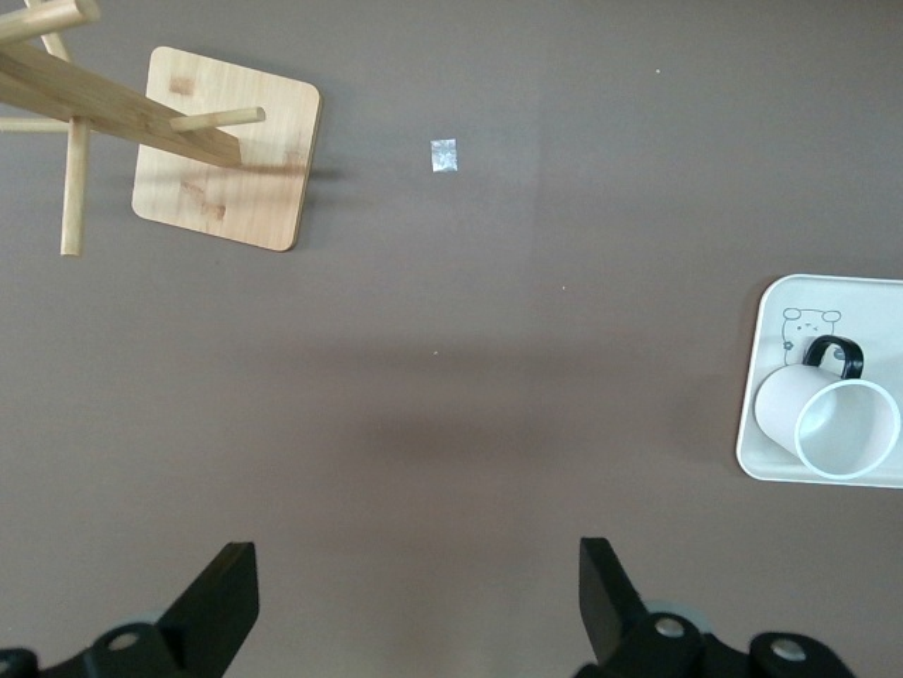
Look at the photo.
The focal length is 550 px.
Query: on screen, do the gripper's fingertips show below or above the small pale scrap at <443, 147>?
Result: below
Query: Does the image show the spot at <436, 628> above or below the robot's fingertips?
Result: below
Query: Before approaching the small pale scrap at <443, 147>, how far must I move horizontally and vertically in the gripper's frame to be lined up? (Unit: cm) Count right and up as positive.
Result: -0.2, 22.0
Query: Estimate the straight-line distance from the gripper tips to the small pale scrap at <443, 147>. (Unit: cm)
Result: 44.3
